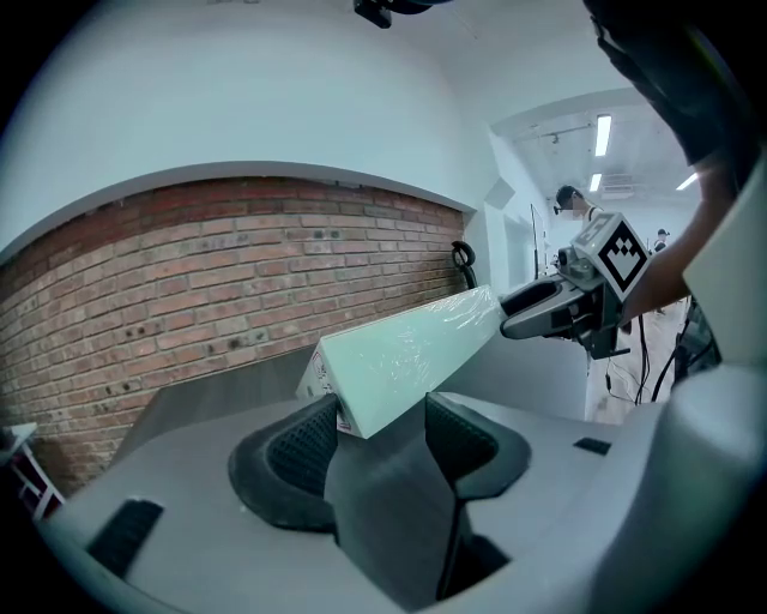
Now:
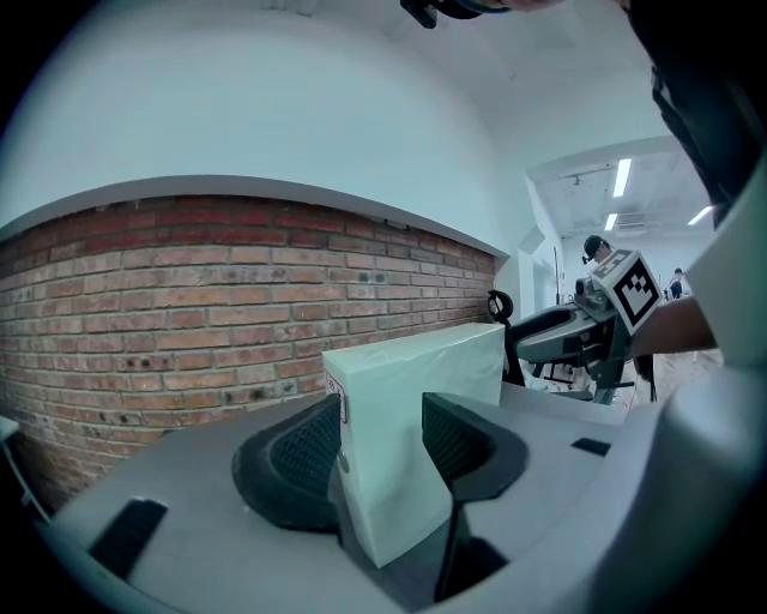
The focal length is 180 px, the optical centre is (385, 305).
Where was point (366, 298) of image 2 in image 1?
[322, 253]
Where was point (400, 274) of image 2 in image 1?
[356, 229]
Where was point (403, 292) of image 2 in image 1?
[359, 246]
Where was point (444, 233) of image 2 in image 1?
[397, 189]
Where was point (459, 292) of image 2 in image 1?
[422, 245]
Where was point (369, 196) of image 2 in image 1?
[312, 161]
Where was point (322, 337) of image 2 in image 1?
[285, 289]
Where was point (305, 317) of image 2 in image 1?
[267, 273]
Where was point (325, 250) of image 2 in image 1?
[281, 214]
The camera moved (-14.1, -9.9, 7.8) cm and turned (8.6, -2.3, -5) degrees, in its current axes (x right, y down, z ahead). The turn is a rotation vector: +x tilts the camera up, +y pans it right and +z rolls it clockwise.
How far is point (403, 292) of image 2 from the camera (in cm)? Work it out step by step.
In image 1: (359, 246)
Lens distortion: small
Without the rotation = (359, 246) rotated by (-8.6, 2.3, 5) degrees = (371, 273)
Shift in x = 371 - 403 = -32 px
Pixels from centre = 371 - 385 = -14 px
Depth = (focal length · move right - pixels from centre · move ahead) / shift = (180 · (-14.1) - (-14) · 7.8) / (-32) = (-2538 - (-109.2)) / (-32) = -2428.8 / (-32) = 75.9 cm
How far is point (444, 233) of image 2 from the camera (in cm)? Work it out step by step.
In image 1: (397, 189)
Lens distortion: too large to triangulate
Estimated depth ≈ 80.2 cm
